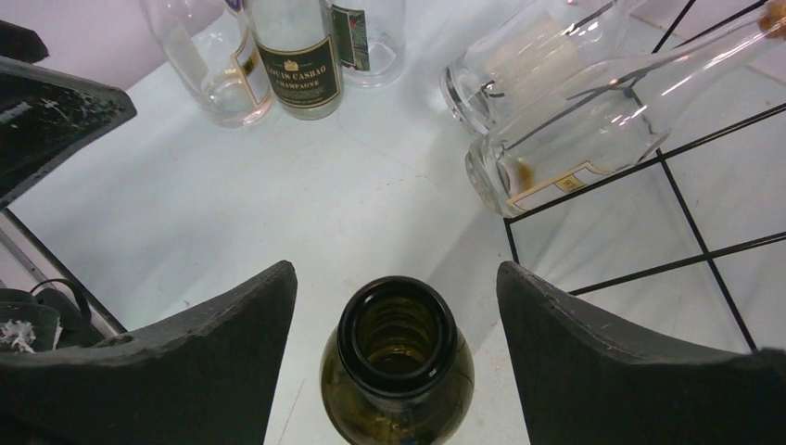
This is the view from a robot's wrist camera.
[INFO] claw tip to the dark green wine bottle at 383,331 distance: 4.0 cm
